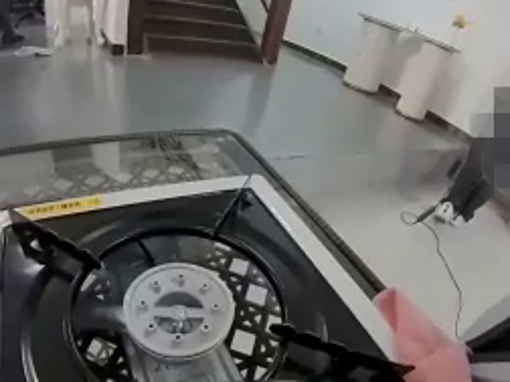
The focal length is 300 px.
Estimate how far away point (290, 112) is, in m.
2.002
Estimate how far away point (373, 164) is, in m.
1.819
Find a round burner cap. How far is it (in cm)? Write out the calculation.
Position in the image: (179, 310)
Edges: (124, 311), (233, 311)
Span in pixels = 233 - 124 = 109 px
True span ≈ 6.6 cm
Distance from the camera = focal length × true span / span in pixels = 300 × 6.6 / 109 = 18.2 cm
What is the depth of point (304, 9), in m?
3.348
